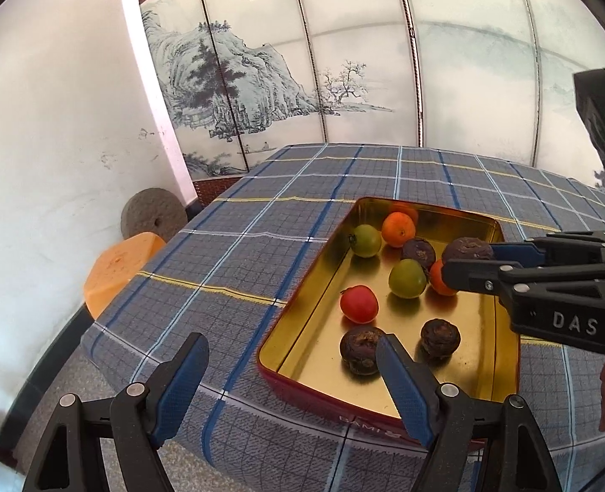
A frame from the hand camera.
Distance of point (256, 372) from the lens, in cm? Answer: 19.7 cm
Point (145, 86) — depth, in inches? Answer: 48.6 in
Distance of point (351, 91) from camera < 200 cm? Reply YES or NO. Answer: YES
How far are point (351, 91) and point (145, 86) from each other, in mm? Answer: 1313 mm
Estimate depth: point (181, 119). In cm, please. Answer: 137.5 cm
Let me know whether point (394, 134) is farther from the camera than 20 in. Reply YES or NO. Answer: YES
